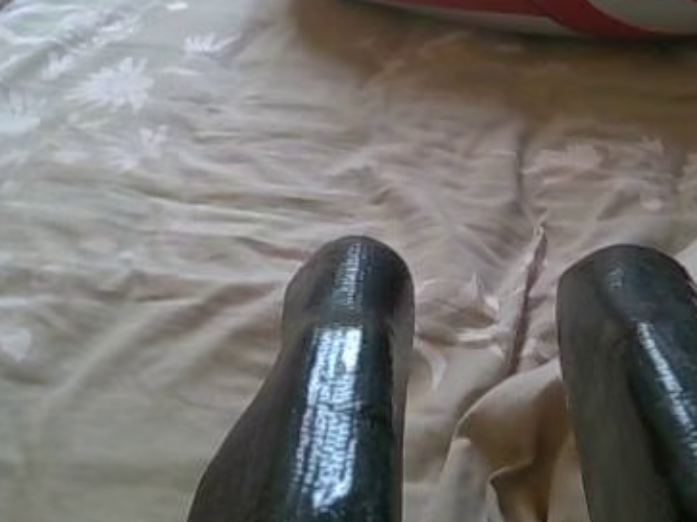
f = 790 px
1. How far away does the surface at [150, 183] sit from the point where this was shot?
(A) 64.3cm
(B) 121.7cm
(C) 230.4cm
(A) 64.3cm
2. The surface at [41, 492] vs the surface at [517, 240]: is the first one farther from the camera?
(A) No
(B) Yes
(A) No
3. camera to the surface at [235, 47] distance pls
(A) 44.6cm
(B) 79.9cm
(B) 79.9cm
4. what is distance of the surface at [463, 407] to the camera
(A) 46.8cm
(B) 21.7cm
(A) 46.8cm
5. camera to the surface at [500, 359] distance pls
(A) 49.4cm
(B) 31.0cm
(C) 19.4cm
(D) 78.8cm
(A) 49.4cm
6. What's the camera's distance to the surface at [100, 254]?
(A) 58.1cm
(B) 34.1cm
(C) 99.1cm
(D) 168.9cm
(A) 58.1cm
